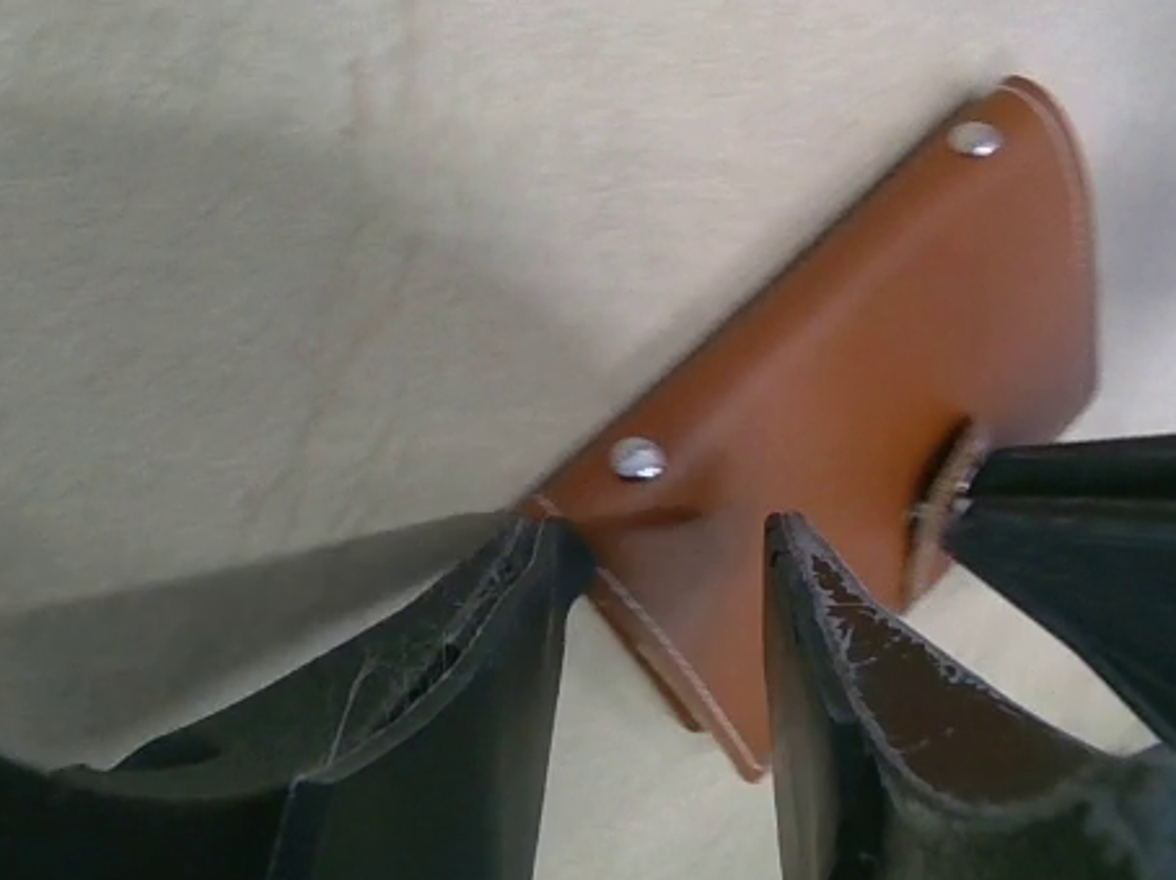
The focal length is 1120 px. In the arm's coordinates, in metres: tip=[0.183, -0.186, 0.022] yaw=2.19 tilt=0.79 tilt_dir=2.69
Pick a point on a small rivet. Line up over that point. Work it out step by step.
Small rivet: at (635, 456)
Spot straight below the gripper: (623, 510)
Error right in the image ≈ 0.004 m
Error up in the image ≈ 0.006 m
Image right, in the arm's axes = (cos(yaw), sin(yaw)) = (cos(2.19), sin(2.19)) = (-0.580, 0.814)
Image up, in the arm's axes = (-sin(yaw), cos(yaw)) = (-0.814, -0.580)
Move = error right * image right + error up * image up = 0.004 * (-0.580, 0.814) + 0.006 * (-0.814, -0.580) = (-0.007, 0.000) m
Target = tip + move = (0.183, -0.186) + (-0.007, 0.000) = (0.176, -0.186) m
Distance to move = sqrt((-0.007)^2 + 0.000^2) = 0.007 m
Lined up to begin with (within 0.02 m)? 0.007 < 0.02, so yes
